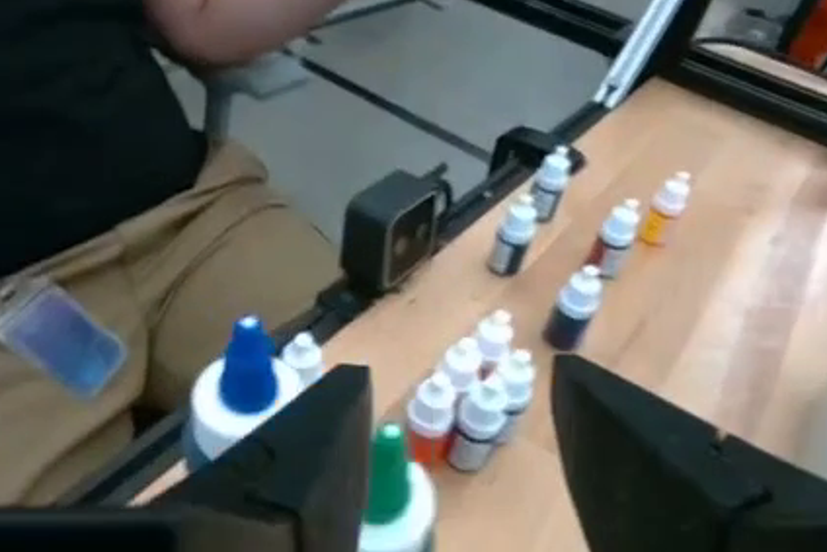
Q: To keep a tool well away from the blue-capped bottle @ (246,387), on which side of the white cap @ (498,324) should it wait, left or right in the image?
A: right
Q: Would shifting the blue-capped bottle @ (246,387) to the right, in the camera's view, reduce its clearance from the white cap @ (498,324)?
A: yes
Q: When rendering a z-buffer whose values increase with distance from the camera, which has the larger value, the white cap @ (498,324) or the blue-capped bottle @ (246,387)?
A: the white cap
